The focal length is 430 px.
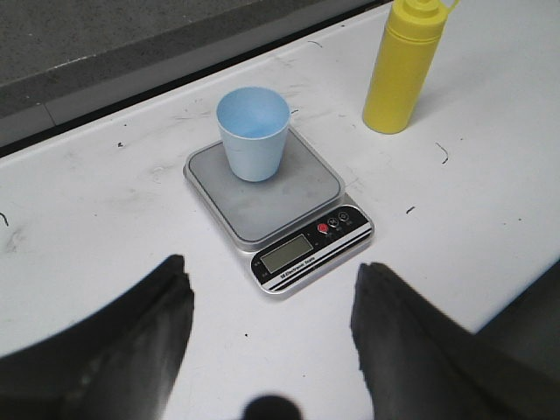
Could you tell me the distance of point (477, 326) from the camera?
0.426m

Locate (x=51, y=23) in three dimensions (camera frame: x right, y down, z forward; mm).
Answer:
(-291, -212, 549)

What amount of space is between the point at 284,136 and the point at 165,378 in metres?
0.348

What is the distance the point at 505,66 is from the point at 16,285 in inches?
28.53

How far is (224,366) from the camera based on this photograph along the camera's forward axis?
39.6 centimetres

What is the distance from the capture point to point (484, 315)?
43.3 cm

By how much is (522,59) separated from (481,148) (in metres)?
0.230

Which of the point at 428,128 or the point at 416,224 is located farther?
the point at 428,128

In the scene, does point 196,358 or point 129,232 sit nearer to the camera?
point 196,358

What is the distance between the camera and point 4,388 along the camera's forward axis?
0.060 metres

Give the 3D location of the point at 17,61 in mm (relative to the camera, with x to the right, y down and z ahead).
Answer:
(-305, -149, 500)

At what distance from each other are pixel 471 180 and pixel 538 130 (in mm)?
148

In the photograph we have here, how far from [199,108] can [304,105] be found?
148 mm

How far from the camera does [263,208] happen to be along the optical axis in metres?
0.457

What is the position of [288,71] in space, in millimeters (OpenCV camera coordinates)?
(12, -182, 657)

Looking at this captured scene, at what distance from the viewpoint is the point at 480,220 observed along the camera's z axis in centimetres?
50.3

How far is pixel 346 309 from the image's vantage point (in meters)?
0.431

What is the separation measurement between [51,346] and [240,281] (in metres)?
0.379

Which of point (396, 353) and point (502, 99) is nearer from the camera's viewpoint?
point (396, 353)

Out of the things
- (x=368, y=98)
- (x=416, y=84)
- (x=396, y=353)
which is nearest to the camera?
(x=396, y=353)

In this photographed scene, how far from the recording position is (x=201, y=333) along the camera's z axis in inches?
16.23

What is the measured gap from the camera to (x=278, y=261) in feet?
1.435

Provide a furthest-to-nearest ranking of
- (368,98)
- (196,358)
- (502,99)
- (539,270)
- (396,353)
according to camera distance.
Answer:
(502,99) > (368,98) > (539,270) > (196,358) > (396,353)
